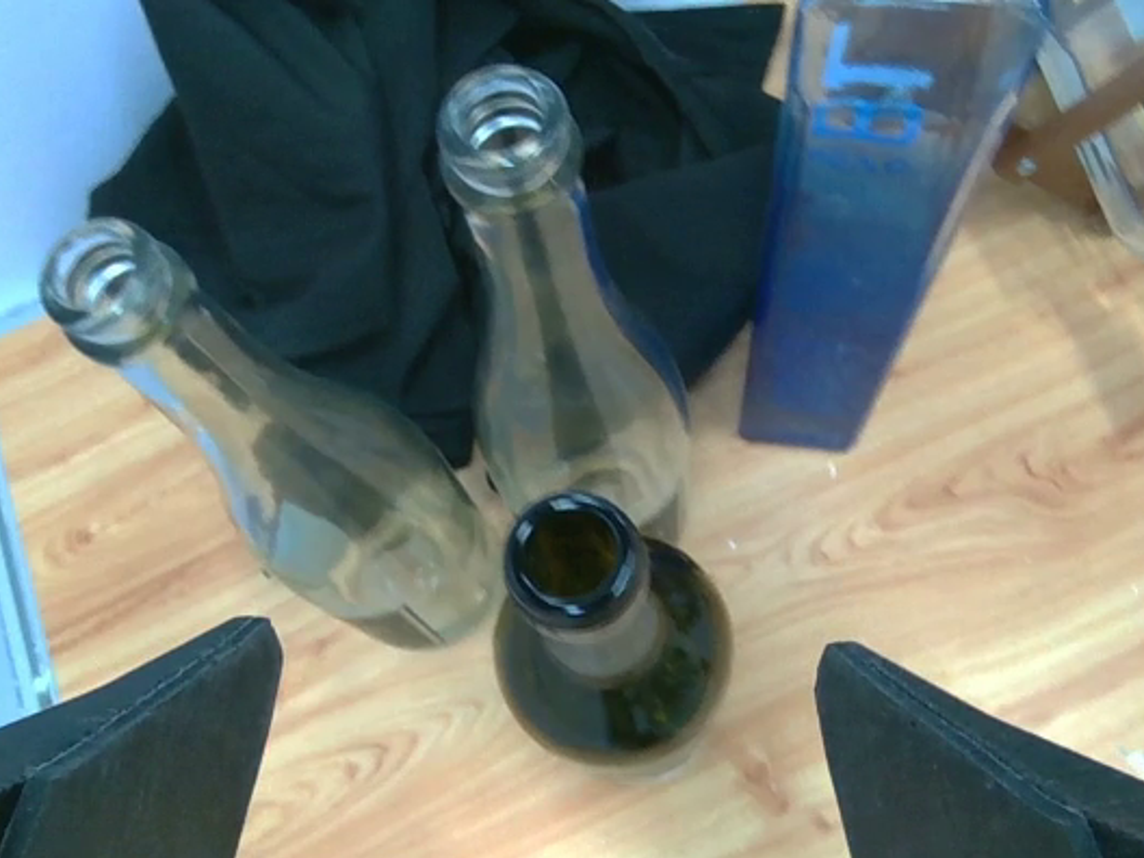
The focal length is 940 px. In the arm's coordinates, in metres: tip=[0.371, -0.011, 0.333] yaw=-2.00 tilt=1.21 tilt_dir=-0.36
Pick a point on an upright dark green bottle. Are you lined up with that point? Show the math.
Upright dark green bottle: pixel (614, 629)
Where the gripper would land if lowered vertically: (619, 738)
Gap right in the picture: about 0.006 m
Gap up in the picture: about 0.014 m
Picture right, in the arm's axes = (cos(yaw), sin(yaw)) = (cos(-2.00), sin(-2.00)) = (-0.416, -0.909)
Picture up, in the arm's axes = (-sin(yaw), cos(yaw)) = (0.909, -0.416)
Move = gap right * picture right + gap up * picture up = 0.006 * (-0.416, -0.909) + 0.014 * (0.909, -0.416) = (0.010, -0.011) m
New position = tip + move = (0.371, -0.011) + (0.010, -0.011) = (0.381, -0.022) m
Length of the move = sqrt(0.010^2 + (-0.011)^2) = 0.015 m
Lined up (within 0.02 m)? 0.015 < 0.02, so yes
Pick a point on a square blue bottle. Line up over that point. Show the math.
Square blue bottle: pixel (880, 217)
Where the gripper would land if lowered vertically: (619, 738)
Gap right in the picture: about 0.083 m
Gap up in the picture: about 0.159 m
Picture right, in the arm's axes = (cos(yaw), sin(yaw)) = (cos(-2.00), sin(-2.00)) = (-0.416, -0.909)
Picture up, in the arm's axes = (-sin(yaw), cos(yaw)) = (0.909, -0.416)
Move = gap right * picture right + gap up * picture up = 0.083 * (-0.416, -0.909) + 0.159 * (0.909, -0.416) = (0.110, -0.142) m
New position = tip + move = (0.371, -0.011) + (0.110, -0.142) = (0.481, -0.153) m
Length of the move = sqrt(0.110^2 + (-0.142)^2) = 0.180 m
Lined up before moving (within 0.02 m)? 0.180 >= 0.02, so no
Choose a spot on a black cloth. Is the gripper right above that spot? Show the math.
Black cloth: pixel (349, 152)
Where the gripper would land if lowered vertically: (619, 738)
Gap right in the picture: about -0.123 m
Gap up in the picture: about 0.257 m
Picture right, in the arm's axes = (cos(yaw), sin(yaw)) = (cos(-2.00), sin(-2.00)) = (-0.416, -0.909)
Picture up, in the arm's axes = (-sin(yaw), cos(yaw)) = (0.909, -0.416)
Move = gap right * picture right + gap up * picture up = -0.123 * (-0.416, -0.909) + 0.257 * (0.909, -0.416) = (0.285, 0.005) m
New position = tip + move = (0.371, -0.011) + (0.285, 0.005) = (0.656, -0.006) m
Length of the move = sqrt(0.285^2 + 0.005^2) = 0.285 m
Lined up (within 0.02 m)? 0.285 >= 0.02, so no
